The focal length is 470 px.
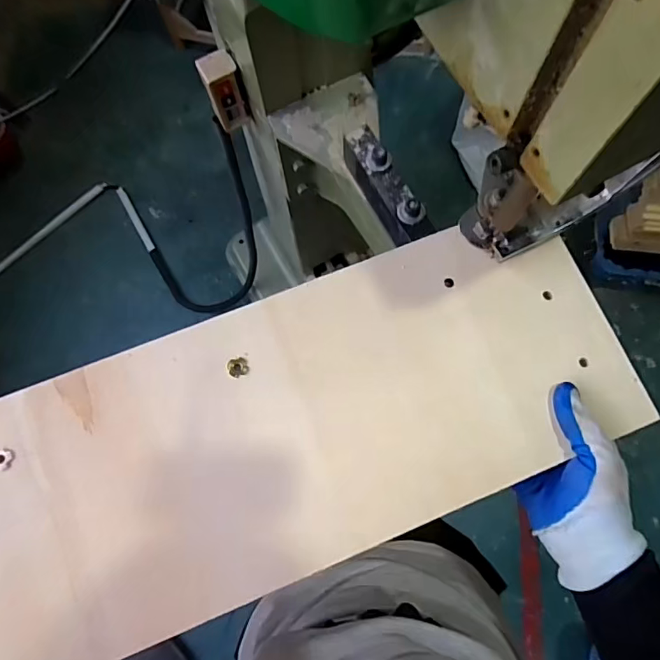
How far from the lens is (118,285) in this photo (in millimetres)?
1534

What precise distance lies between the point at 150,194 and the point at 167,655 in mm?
1376

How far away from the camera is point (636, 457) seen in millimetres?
1314

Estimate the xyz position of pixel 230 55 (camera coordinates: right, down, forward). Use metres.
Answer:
(-0.140, -0.386, 0.666)

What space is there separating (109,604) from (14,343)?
1.410 m

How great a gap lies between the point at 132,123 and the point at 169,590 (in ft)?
6.016

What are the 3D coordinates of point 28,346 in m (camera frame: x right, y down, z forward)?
(-0.947, 0.051, 1.487)

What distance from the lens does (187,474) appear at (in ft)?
1.229

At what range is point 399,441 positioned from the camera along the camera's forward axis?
0.391m

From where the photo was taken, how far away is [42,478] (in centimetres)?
37.8

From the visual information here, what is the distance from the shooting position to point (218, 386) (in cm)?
39.2

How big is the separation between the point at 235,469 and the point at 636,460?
1.341 m

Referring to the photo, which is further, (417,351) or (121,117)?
(121,117)

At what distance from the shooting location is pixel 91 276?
1.540 metres

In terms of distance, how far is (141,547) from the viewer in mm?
365

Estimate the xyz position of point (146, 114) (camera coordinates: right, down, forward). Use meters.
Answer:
(-0.701, -0.820, 1.806)

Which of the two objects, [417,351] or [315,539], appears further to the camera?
[417,351]

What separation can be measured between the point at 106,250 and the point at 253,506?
1423mm

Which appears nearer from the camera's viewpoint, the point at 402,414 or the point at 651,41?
the point at 651,41

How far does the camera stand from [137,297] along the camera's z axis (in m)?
1.531

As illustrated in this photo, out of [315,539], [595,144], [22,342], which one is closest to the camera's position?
[595,144]

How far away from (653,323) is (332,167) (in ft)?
4.077

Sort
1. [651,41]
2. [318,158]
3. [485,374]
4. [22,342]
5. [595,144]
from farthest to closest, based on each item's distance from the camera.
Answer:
[22,342] > [318,158] > [485,374] > [595,144] > [651,41]
